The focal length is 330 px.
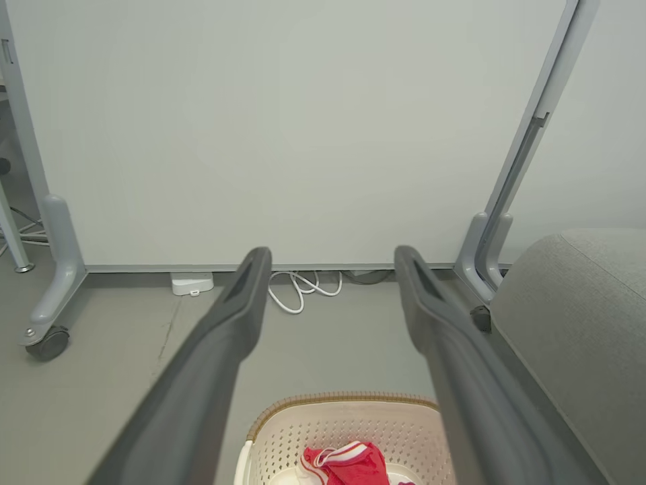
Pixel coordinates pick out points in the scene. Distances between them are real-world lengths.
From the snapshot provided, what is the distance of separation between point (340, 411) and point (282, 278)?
472 millimetres

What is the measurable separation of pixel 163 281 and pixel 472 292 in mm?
835

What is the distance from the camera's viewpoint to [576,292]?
483mm

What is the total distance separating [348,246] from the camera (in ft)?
2.689

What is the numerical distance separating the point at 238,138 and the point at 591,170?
2.902 ft

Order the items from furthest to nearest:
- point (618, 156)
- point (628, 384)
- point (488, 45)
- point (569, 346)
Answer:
point (618, 156) → point (488, 45) → point (569, 346) → point (628, 384)

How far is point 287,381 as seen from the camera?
0.639 meters

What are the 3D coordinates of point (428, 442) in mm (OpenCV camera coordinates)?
(153, 291, 468)

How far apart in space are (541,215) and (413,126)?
48.6 centimetres

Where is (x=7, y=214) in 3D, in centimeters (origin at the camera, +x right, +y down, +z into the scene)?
(-72.4, -6.4, 76.3)

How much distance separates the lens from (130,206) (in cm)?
68.0

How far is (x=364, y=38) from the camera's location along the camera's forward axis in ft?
1.876

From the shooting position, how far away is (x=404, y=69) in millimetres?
611

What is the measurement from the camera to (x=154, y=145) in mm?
623

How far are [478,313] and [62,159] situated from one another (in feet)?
3.111

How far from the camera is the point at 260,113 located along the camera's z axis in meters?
0.619

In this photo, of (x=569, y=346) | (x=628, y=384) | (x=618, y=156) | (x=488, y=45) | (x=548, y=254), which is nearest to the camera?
(x=628, y=384)

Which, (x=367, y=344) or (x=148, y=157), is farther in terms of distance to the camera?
(x=367, y=344)

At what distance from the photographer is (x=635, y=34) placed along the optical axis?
619 millimetres

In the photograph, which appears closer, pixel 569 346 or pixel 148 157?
pixel 569 346

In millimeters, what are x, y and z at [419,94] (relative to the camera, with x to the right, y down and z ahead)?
(196, -299, 641)

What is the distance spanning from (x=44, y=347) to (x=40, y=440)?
16.5 cm
